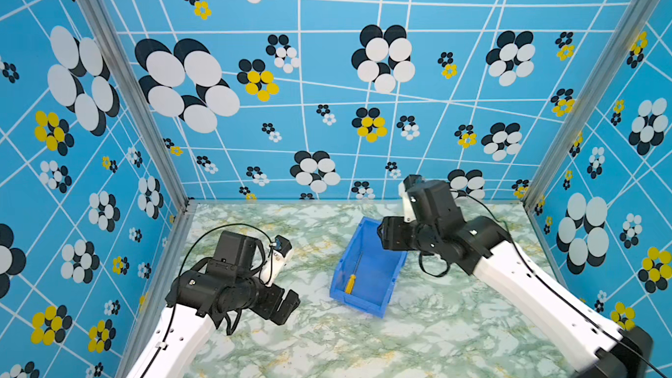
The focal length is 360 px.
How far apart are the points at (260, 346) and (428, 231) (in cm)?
53.6
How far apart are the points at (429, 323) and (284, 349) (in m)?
0.382
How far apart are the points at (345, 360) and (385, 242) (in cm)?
34.6
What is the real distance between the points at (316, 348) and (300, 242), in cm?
33.9
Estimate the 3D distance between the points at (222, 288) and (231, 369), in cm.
45.4
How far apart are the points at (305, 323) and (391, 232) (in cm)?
39.8
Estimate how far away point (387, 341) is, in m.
0.920
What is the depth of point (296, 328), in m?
0.944
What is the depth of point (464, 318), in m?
0.961
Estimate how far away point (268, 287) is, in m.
0.669
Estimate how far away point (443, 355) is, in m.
0.896
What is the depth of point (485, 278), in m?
0.530
